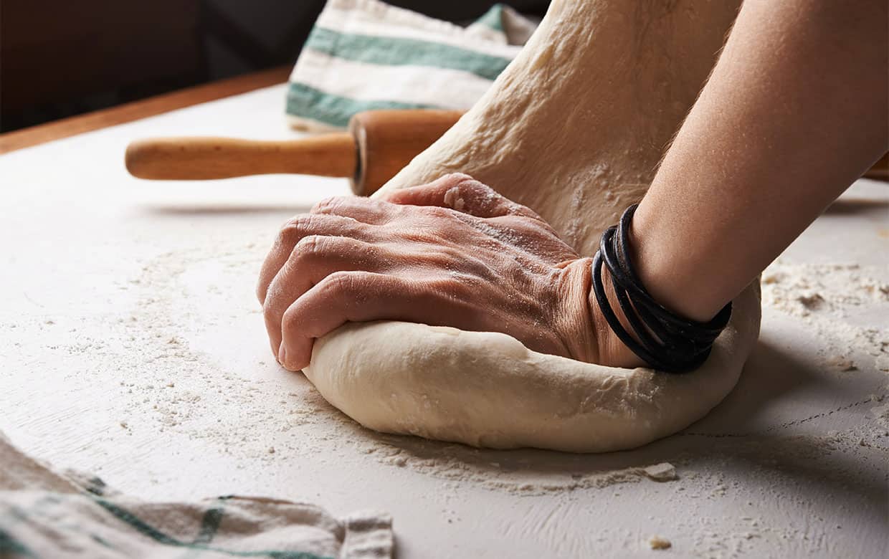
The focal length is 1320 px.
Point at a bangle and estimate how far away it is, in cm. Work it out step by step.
Location: (647, 312)
Opposite edges: (600, 239), (696, 367)
Size in pixels = sqrt((696 - 600)^2 + (367 - 239)^2) = 160 px
Physical size: about 6.6 cm
Depth = focal length * physical size / size in pixels = 1320 * 6.6 / 160 = 54.5 cm
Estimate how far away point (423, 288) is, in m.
0.550
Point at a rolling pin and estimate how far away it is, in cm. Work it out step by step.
Location: (307, 155)
Opposite edges: (128, 165), (459, 117)
Size in pixels = sqrt((459 - 128)^2 + (165 - 117)^2) = 334 px
Physical size: about 22.2 cm
Depth = focal length * physical size / size in pixels = 1320 * 22.2 / 334 = 87.7 cm
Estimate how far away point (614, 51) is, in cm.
66.8
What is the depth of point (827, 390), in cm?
60.5
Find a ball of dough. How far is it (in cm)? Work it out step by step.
Location: (517, 387)
Opposite edges: (307, 376), (727, 390)
Size in pixels = sqrt((727 - 307)^2 + (390 - 376)^2) = 420 px
Physical size: about 17.0 cm
Depth = focal length * physical size / size in pixels = 1320 * 17.0 / 420 = 53.4 cm
